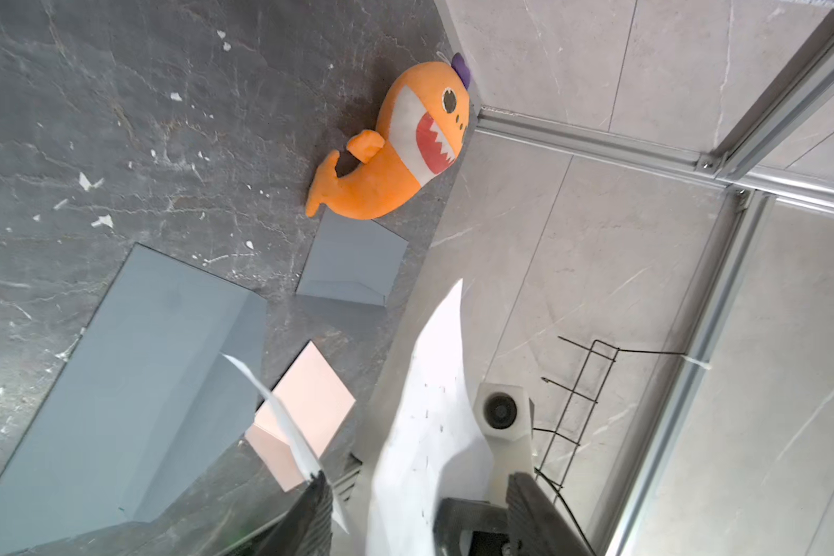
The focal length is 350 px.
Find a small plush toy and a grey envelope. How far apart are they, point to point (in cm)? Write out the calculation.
Small plush toy: at (412, 147), depth ≈ 38.9 cm
Grey envelope: at (147, 408), depth ≈ 29.7 cm
Offset in the image plane ≈ 32.6 cm
Depth offset = 38.9 - 29.7 = 9.2 cm
Distance = √(offset in the image plane² + depth offset²) = √(32.6² + 9.2²) = 33.9 cm
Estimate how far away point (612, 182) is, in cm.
65.6
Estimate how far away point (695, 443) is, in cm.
56.6
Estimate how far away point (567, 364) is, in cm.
65.2
